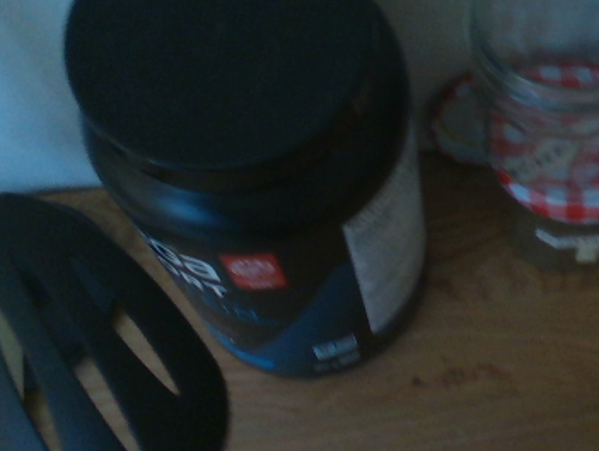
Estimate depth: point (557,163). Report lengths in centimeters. It's roughly 44.5 centimeters from the lens.
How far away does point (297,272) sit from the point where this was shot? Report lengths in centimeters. Depth: 40.5 centimeters.
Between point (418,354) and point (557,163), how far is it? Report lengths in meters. 0.135 meters or so.
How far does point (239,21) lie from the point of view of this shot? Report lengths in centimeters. Estimated at 36.0 centimeters.
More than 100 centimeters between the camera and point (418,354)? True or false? false
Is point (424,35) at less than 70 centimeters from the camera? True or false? true
